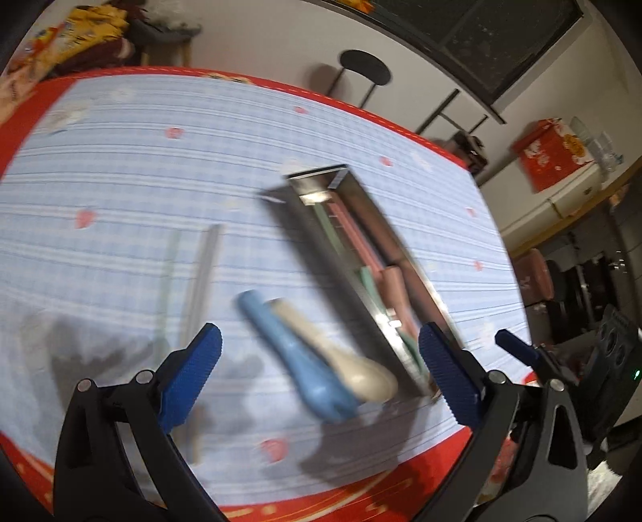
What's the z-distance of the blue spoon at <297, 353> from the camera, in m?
About 0.199 meters
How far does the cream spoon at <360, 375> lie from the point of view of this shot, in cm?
About 21.8 centimeters
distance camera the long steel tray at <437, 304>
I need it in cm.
About 26.6 centimeters
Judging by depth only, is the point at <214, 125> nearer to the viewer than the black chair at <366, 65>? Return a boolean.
True
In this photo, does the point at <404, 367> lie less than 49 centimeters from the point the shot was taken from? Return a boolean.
True
